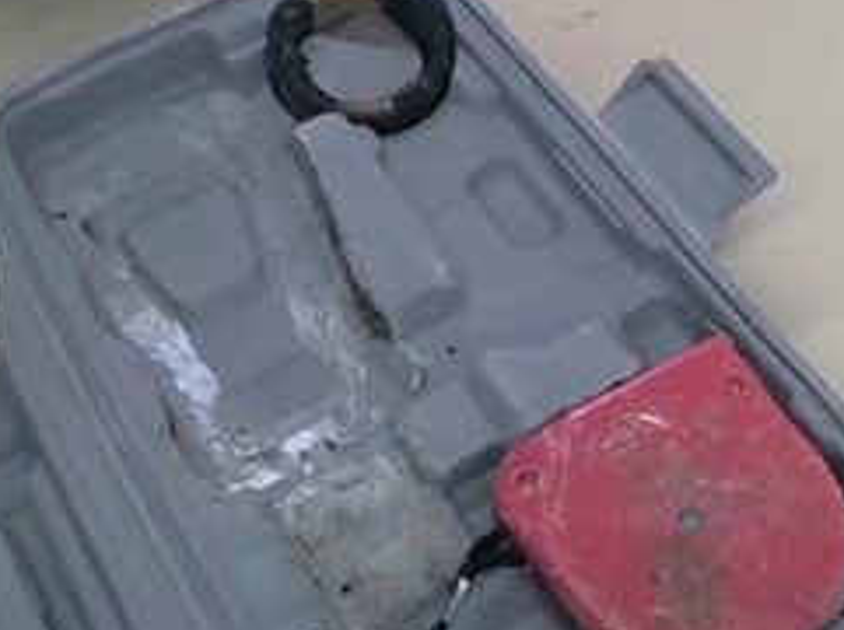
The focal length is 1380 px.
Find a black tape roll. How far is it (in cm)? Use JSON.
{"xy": [330, 1], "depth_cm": 33.0}
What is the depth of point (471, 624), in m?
0.245
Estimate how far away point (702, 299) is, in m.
0.274
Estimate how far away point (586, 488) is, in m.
0.252
